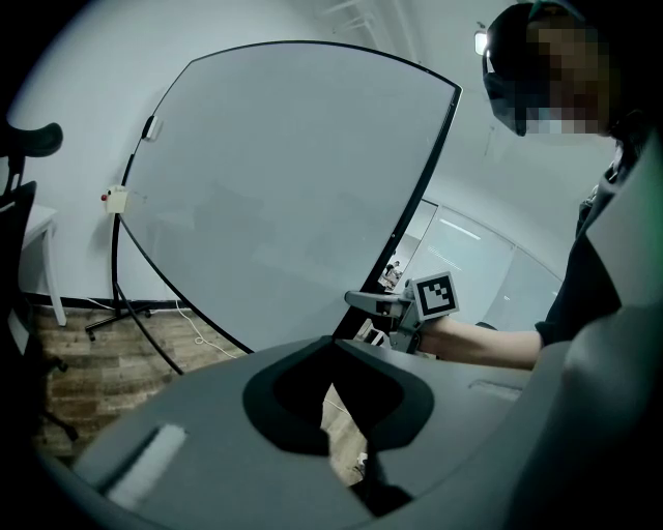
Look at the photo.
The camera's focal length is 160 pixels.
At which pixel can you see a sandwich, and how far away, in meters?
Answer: not in this picture
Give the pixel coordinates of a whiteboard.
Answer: 289,196
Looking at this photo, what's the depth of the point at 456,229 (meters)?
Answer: 1.91 m
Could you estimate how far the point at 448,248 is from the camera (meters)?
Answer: 1.95 m
